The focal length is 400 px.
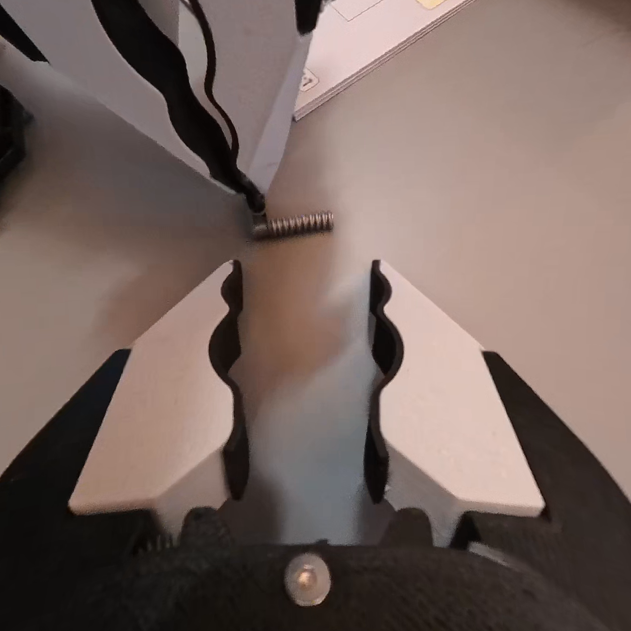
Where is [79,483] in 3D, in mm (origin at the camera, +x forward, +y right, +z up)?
(64, -38, -26)

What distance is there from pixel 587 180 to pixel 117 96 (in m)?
0.171

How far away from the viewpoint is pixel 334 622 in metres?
0.048

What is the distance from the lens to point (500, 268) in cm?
15.4

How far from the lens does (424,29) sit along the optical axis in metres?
0.181

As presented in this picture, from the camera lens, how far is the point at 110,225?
16.3cm

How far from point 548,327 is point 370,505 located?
3.52 inches

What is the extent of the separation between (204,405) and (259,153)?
72mm

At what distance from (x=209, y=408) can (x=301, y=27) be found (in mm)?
77

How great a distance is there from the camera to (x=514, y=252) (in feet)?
0.510

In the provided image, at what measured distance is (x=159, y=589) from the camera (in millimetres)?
50

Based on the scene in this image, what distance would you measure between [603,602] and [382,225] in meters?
0.129

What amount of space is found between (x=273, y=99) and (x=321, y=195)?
0.073 m

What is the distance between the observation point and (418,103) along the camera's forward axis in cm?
17.3

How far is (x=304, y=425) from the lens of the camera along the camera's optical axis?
0.143 metres

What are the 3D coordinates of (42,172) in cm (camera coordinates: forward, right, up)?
(17.0, -12.0, 6.4)

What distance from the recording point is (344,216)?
0.529ft

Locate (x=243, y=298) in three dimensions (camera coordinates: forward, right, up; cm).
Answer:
(15.5, -2.8, 0.8)
